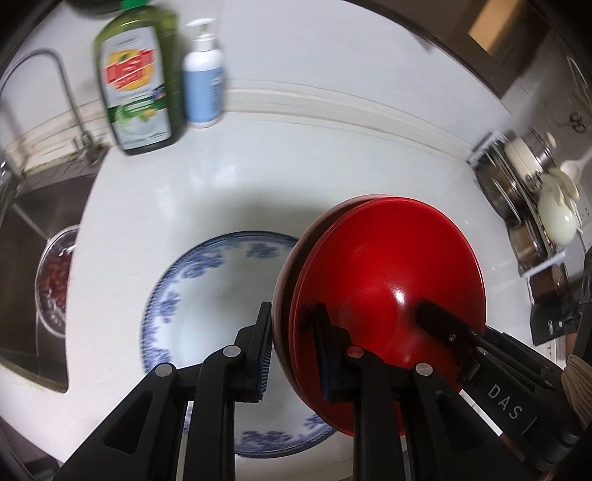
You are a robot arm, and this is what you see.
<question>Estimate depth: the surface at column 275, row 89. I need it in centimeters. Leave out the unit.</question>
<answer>32.4</answer>
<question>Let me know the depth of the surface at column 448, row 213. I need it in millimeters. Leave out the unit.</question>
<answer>367</answer>
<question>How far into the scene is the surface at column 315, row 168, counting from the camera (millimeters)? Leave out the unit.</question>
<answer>318</answer>
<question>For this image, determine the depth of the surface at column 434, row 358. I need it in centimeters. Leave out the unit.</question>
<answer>11.7</answer>
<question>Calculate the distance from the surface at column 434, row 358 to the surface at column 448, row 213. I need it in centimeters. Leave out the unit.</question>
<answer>35.8</answer>
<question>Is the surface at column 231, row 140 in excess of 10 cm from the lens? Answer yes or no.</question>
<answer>yes</answer>
